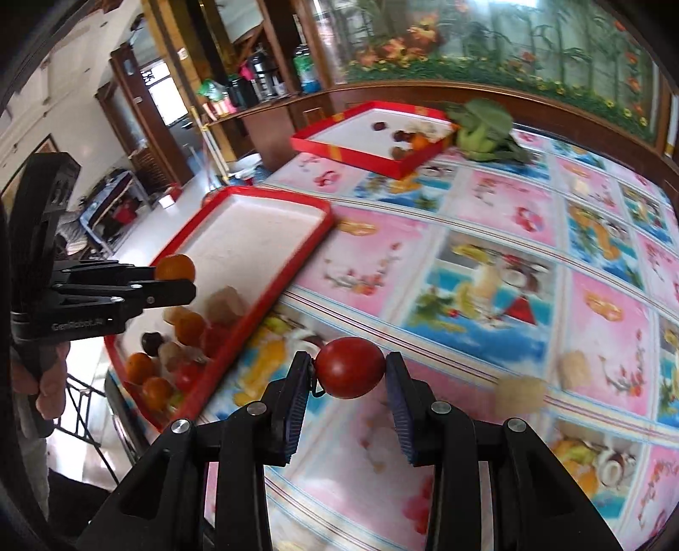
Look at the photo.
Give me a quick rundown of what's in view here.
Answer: A black gripper is holding a shiny red tomato-like item above a table with a colorful patterned cover. Two red-rimmed white trays sit on the table with small round items in them, and there's a leafy green bunch by the far one. A second black gripper is on the left, with a room and doorway behind it.
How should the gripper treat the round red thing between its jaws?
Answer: Hold it with a light, steady grip so it doesn't get squashed or slip out.
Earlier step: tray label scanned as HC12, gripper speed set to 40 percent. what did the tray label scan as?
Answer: HC12
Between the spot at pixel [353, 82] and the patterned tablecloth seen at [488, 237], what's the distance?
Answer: 135 cm
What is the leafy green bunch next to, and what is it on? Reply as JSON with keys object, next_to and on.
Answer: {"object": "leafy green bunch", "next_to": "far red-rimmed tray", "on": "table"}
